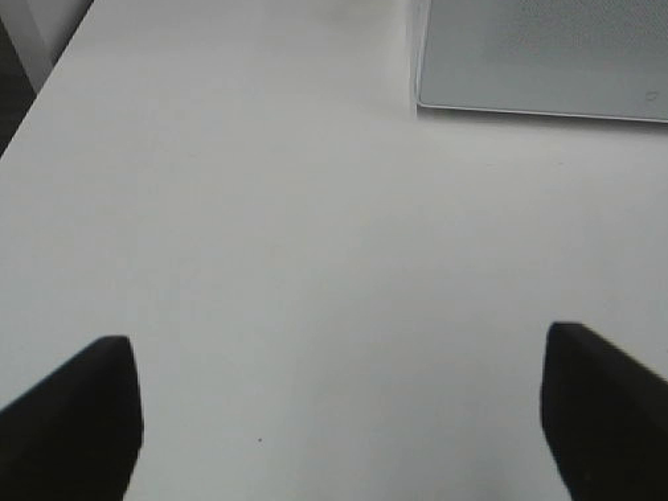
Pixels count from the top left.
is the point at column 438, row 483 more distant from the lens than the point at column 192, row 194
Nope.
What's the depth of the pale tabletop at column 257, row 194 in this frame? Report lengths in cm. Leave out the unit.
49.4
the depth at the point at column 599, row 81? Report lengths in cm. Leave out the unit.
49.0
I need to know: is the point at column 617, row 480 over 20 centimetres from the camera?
Nope.
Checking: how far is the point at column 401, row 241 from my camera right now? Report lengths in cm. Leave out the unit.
46.5
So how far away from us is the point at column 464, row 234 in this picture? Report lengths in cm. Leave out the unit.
46.8
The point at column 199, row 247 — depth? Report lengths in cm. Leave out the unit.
46.4
